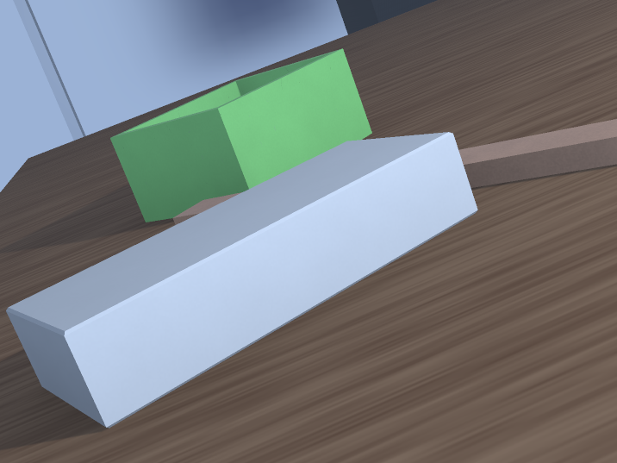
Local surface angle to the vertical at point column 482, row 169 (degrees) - 0 degrees
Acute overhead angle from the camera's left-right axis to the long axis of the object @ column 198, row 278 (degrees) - 34 degrees
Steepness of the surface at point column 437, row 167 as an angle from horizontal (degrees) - 90 degrees
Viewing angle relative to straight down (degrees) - 76 degrees
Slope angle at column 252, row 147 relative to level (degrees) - 90 degrees
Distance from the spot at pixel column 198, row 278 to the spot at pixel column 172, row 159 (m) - 0.202 metres
